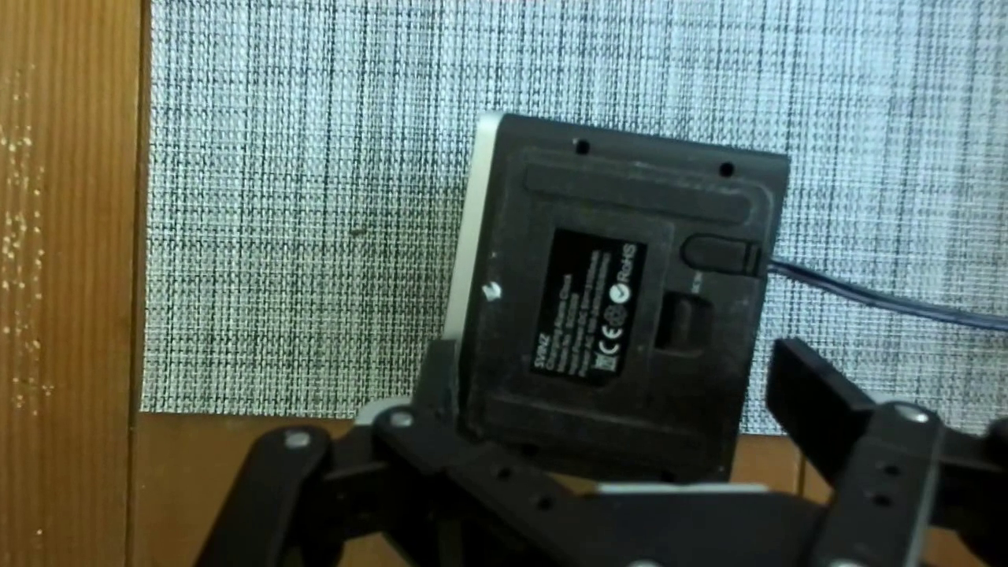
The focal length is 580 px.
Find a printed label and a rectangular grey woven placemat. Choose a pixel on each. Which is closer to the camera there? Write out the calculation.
Printed label: pixel (596, 262), depth ≈ 15.2 cm
Rectangular grey woven placemat: pixel (320, 97), depth ≈ 20.6 cm
Comparison: 15.2 < 20.6
Answer: printed label
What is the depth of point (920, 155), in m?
0.216
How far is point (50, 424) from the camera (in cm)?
21.0
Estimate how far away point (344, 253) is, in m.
0.210
